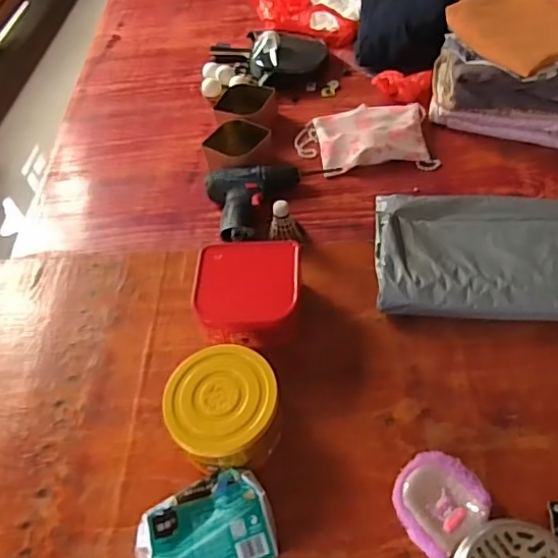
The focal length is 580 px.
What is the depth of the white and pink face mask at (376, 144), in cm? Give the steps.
Edges: (294, 144), (424, 136)
True span ≈ 25.0 cm
Span in pixels = √((424 − 294)² + (144 − 136)²) = 130 px
Depth = focal length × true span ÷ span in pixels = 580 × 25.0 ÷ 130 = 111.5 cm
